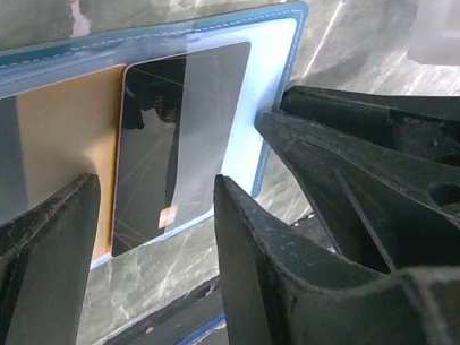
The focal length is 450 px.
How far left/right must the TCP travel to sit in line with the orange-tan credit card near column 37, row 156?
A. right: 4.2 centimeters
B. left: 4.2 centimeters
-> B.
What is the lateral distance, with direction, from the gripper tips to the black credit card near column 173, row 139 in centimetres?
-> left: 0.1 centimeters
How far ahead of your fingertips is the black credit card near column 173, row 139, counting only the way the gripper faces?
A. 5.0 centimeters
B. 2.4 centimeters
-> B.
